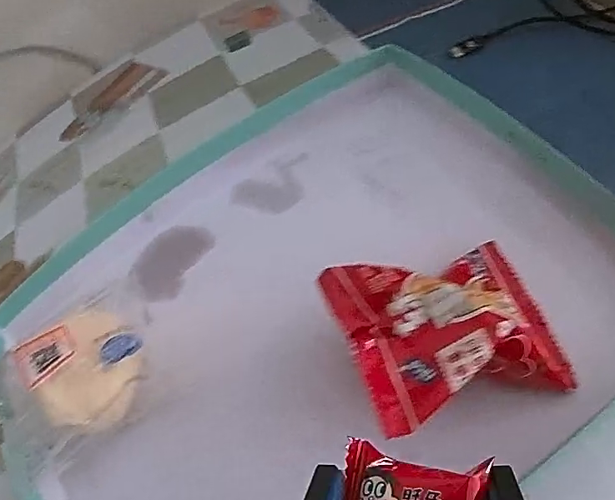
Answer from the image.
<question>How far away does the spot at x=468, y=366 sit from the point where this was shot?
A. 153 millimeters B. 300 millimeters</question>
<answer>A. 153 millimeters</answer>
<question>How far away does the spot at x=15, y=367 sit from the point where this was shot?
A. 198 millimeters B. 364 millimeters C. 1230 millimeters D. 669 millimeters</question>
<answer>A. 198 millimeters</answer>
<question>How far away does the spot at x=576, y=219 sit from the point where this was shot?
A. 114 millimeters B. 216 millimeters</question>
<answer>B. 216 millimeters</answer>
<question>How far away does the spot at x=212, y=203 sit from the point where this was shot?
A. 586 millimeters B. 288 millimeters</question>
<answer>B. 288 millimeters</answer>
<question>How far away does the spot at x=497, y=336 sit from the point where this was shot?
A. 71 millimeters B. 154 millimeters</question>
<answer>B. 154 millimeters</answer>
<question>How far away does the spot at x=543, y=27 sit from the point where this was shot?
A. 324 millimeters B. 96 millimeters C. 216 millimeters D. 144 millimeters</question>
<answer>A. 324 millimeters</answer>
